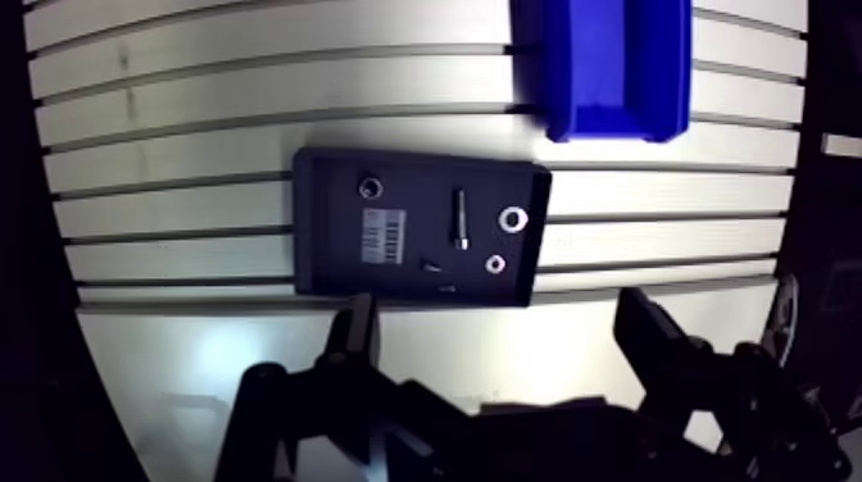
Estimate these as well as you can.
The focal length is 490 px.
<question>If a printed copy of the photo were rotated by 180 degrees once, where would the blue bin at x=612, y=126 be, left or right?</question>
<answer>Left.</answer>
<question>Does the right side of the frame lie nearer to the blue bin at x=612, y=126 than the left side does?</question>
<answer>Yes.</answer>
